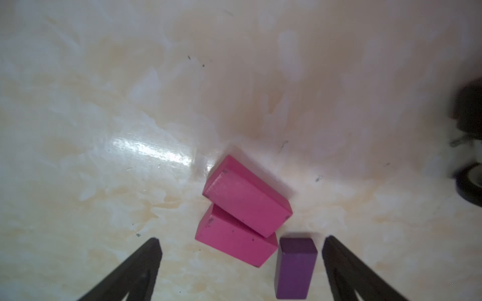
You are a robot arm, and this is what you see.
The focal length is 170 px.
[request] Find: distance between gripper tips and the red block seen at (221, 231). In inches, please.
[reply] 1.4 in.
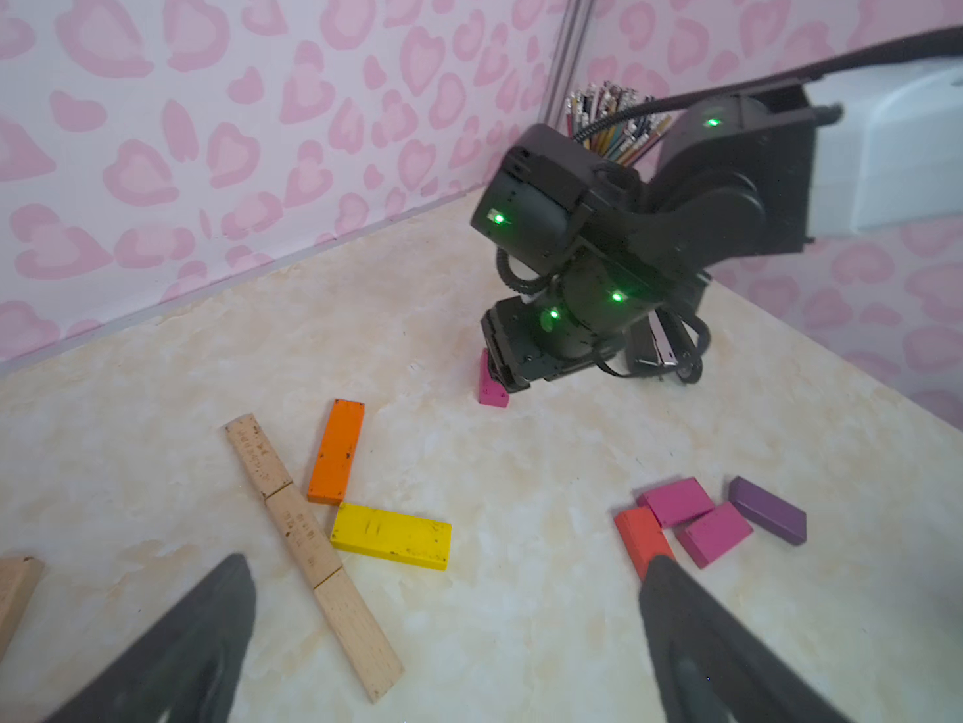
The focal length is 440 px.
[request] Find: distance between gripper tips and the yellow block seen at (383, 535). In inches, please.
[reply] 10.5 in.
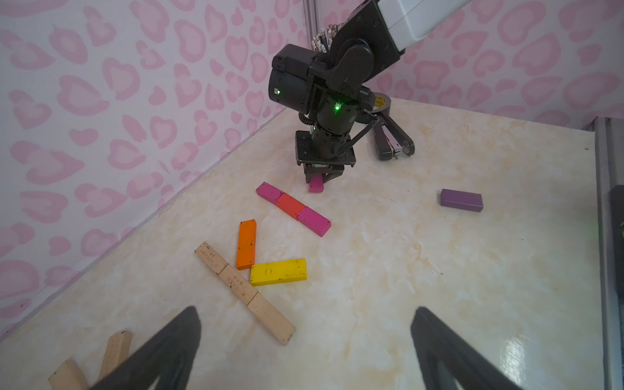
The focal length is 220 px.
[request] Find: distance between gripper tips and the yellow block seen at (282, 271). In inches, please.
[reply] 10.4 in.
